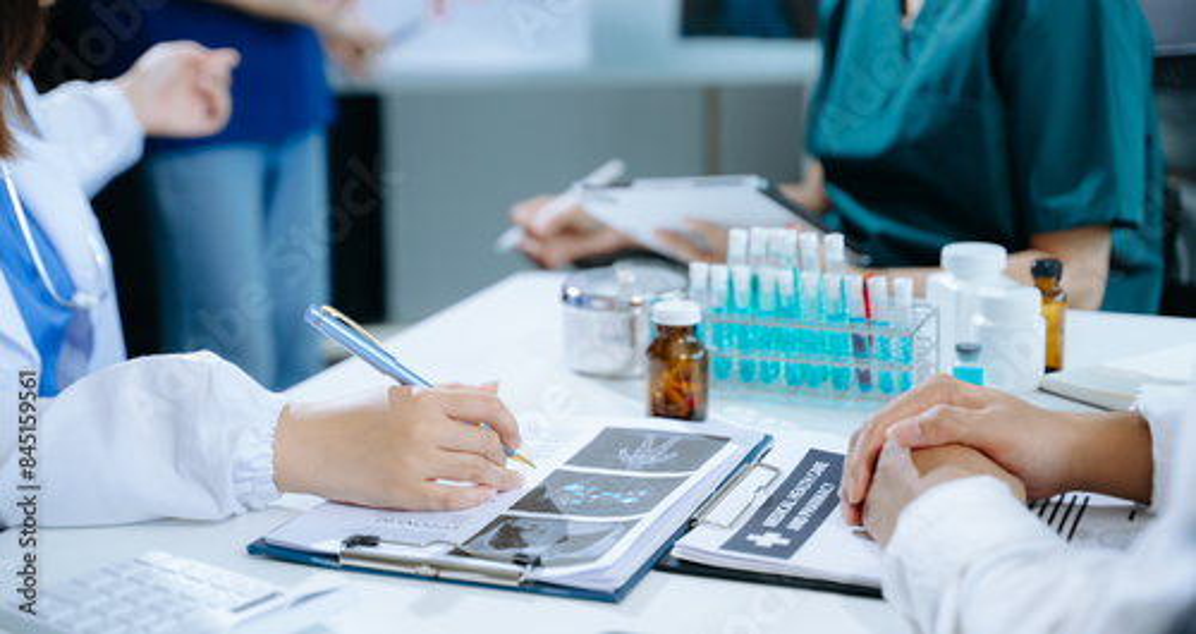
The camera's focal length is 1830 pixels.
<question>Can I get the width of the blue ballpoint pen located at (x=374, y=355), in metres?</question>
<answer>0.012</answer>
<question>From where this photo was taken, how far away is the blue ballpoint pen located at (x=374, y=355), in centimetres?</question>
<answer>98.6</answer>
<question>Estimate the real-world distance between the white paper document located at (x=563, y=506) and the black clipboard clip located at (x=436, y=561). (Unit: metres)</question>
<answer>0.087</answer>
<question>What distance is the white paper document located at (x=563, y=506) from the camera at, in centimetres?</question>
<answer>93.4</answer>
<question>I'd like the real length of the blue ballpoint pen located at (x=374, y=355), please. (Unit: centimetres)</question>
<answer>14.7</answer>
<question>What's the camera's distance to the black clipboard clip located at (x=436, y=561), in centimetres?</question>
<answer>87.4</answer>
